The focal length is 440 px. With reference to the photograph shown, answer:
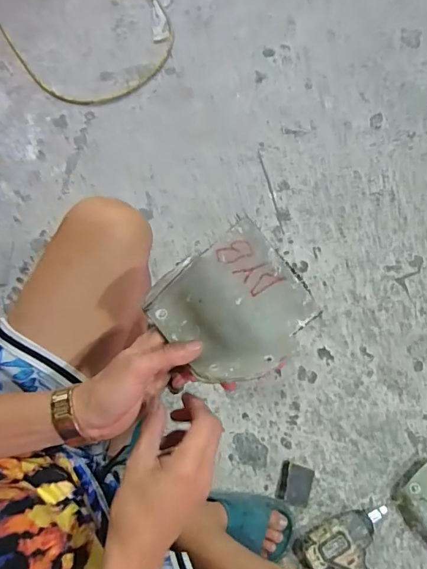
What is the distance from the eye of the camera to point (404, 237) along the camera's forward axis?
40.13 inches

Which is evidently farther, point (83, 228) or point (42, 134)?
point (42, 134)

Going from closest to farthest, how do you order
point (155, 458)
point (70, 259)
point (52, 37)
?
point (155, 458)
point (70, 259)
point (52, 37)

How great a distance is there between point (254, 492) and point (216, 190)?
0.693m

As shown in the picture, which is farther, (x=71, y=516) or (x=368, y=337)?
(x=368, y=337)

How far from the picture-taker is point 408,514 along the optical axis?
0.745 meters

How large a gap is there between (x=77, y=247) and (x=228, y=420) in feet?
1.634

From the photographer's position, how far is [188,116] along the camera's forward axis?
118.0 centimetres

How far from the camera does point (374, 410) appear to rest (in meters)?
0.842

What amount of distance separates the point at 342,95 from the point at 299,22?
0.992 feet

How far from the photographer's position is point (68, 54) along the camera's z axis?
1345mm

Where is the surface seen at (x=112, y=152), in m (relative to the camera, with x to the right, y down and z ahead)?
(-0.250, -0.325, 1.132)

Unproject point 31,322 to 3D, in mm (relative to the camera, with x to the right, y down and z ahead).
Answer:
(-204, 46, 500)

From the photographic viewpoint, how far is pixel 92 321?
505 mm

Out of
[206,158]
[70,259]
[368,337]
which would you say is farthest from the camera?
[206,158]

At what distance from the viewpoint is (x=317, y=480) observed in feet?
2.590

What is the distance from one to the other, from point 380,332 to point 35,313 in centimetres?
69.6

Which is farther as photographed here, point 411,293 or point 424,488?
point 411,293

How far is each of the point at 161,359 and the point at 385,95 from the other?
1.155m

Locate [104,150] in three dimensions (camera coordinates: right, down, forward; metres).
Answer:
(-0.271, -0.332, 1.135)

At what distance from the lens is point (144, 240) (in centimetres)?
50.8

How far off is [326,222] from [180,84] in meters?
0.566

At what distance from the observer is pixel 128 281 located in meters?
0.507
